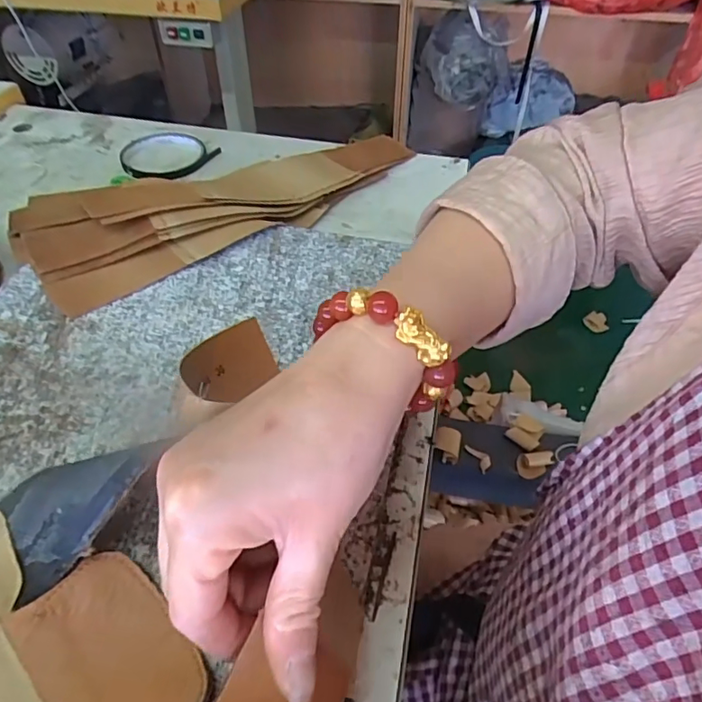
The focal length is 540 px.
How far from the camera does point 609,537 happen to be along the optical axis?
0.189 meters

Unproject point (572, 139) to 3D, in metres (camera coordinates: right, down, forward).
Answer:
(0.114, -0.109, 0.274)

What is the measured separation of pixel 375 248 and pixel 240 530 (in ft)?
0.974

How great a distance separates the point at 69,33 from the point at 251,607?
1610 mm

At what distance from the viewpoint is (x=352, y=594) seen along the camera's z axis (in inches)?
9.86

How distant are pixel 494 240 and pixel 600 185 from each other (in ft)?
0.236

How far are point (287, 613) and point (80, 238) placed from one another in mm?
349

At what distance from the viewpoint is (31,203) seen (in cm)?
46.9

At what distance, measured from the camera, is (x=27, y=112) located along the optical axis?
0.624 m

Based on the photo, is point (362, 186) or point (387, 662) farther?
point (362, 186)

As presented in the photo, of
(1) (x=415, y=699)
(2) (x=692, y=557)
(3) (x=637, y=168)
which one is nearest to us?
(2) (x=692, y=557)

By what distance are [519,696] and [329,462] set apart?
14.7cm

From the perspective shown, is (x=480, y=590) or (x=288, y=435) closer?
(x=288, y=435)

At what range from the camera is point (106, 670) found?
0.223 meters

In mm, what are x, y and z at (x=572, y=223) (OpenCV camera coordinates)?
(111, -64, 267)

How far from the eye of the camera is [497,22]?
1.536 m

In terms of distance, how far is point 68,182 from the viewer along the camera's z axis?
1.739 feet

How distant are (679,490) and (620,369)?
10.0cm

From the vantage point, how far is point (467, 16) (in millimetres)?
1572

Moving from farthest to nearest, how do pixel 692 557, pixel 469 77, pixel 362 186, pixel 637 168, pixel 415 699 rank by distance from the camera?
1. pixel 469 77
2. pixel 362 186
3. pixel 415 699
4. pixel 637 168
5. pixel 692 557

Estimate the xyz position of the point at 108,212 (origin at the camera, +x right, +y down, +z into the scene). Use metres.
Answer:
(-0.189, -0.108, 0.419)

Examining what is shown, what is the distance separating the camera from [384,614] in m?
0.267

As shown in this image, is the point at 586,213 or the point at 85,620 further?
the point at 586,213
